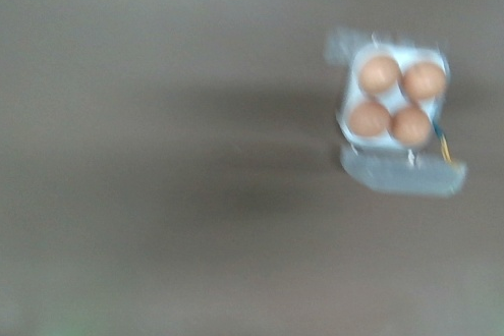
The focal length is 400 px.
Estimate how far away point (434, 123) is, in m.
0.46
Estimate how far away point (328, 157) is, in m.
0.47
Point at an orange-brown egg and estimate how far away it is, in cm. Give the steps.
Location: (369, 120)
Edge pixels: (348, 119), (390, 119)
Size in pixels = 390 − 348 = 42 px
True size ≈ 4.3 cm
Distance from the camera = focal length × true size ÷ size in pixels = 400 × 4.3 ÷ 42 = 41.0 cm
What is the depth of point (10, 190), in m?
0.45
